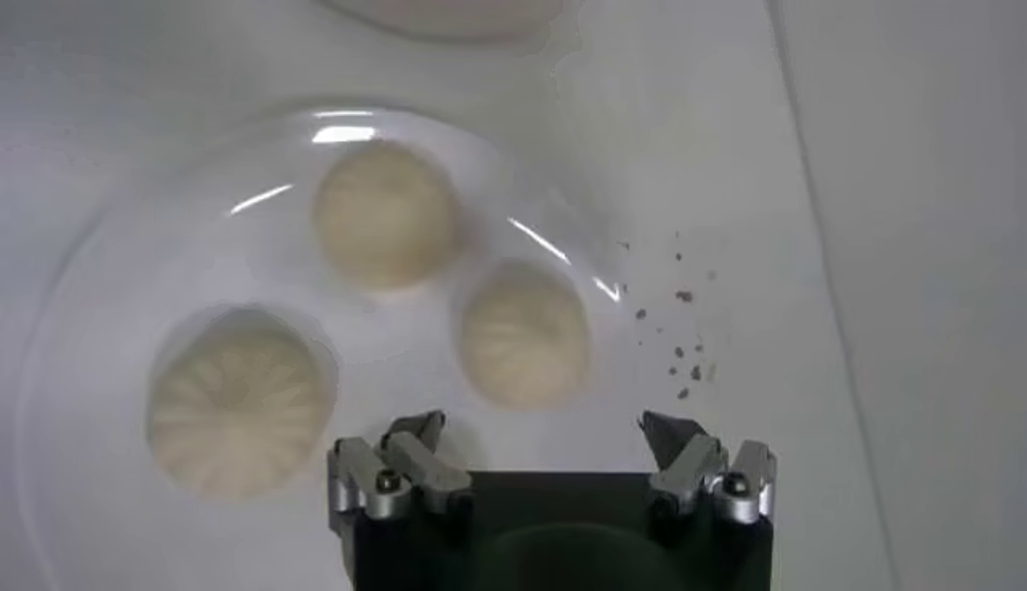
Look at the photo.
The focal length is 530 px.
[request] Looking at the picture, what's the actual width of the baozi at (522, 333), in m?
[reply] 0.083
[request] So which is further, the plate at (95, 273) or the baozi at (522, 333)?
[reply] baozi
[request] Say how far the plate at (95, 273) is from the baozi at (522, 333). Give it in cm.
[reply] 22.4
